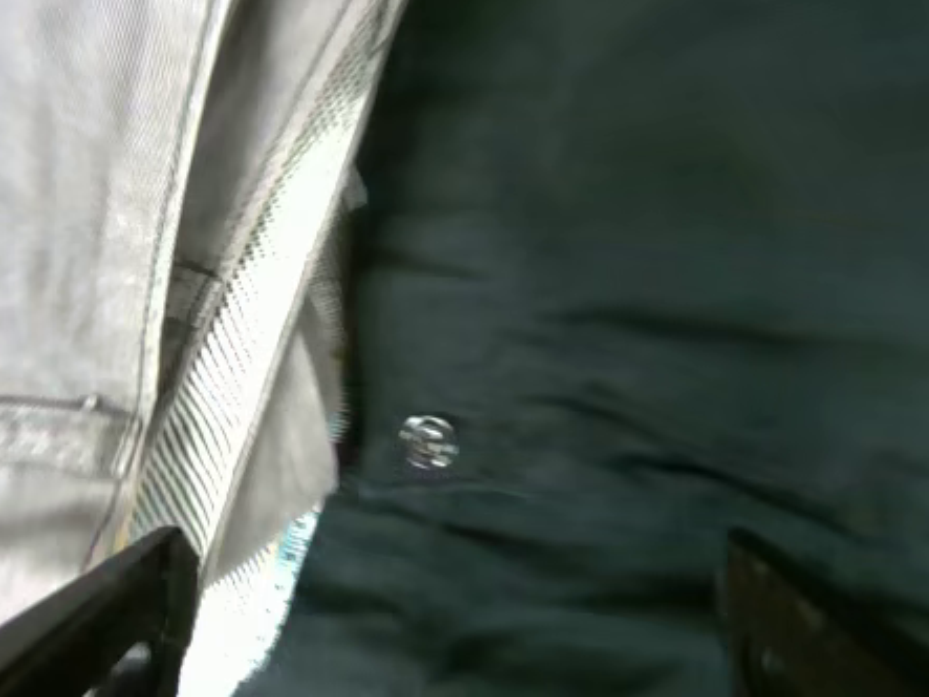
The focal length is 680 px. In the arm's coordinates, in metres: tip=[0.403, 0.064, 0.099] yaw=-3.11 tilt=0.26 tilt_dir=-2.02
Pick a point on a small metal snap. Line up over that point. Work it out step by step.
Small metal snap: pixel (428, 441)
Where the gripper would land: (412, 358)
Offset right in the picture: about 0.005 m
Offset up in the picture: about -0.027 m
Picture right, in the arm's axes = (cos(yaw), sin(yaw)) = (cos(-3.11), sin(-3.11)) = (-1.000, -0.032)
Picture up, in the arm's axes = (-sin(yaw), cos(yaw)) = (0.032, -1.000)
Move = offset right * picture right + offset up * picture up = 0.005 * (-1.000, -0.032) + (-0.027) * (0.032, -1.000) = (-0.006, 0.027) m
Target = tip + move = (0.403, 0.064) + (-0.006, 0.027) = (0.397, 0.091) m
Length of the move = sqrt((-0.006)^2 + 0.027^2) = 0.028 m
Lined up to begin with (within 0.02 m)? 0.028 >= 0.02, so no
